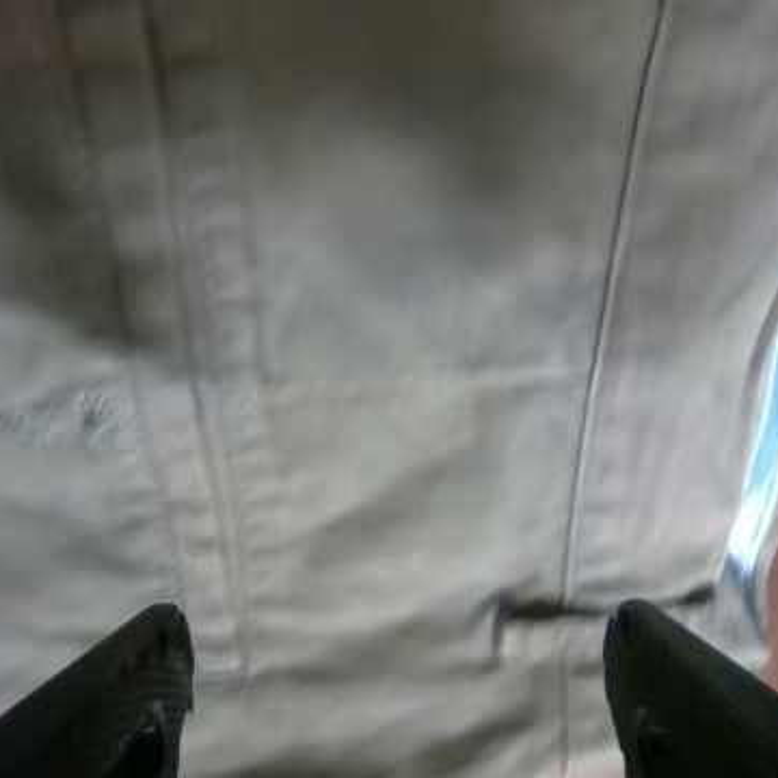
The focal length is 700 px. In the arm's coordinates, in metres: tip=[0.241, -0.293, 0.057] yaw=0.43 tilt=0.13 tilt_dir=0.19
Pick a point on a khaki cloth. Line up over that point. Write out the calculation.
Khaki cloth: pixel (351, 325)
Spot straight below the gripper: (360, 407)
Gap right in the picture: about -0.002 m
Gap up in the picture: about 0.020 m
Picture right, in the arm's axes = (cos(yaw), sin(yaw)) = (cos(0.43), sin(0.43)) = (0.909, 0.417)
Picture up, in the arm's axes = (-sin(yaw), cos(yaw)) = (-0.417, 0.909)
Move = gap right * picture right + gap up * picture up = -0.002 * (0.909, 0.417) + 0.020 * (-0.417, 0.909) = (-0.010, 0.017) m
New position = tip + move = (0.241, -0.293) + (-0.010, 0.017) = (0.231, -0.276) m
Length of the move = sqrt((-0.010)^2 + 0.017^2) = 0.01972 m
Lined up before the move (within 0.02 m)? 0.01972 < 0.02, so yes
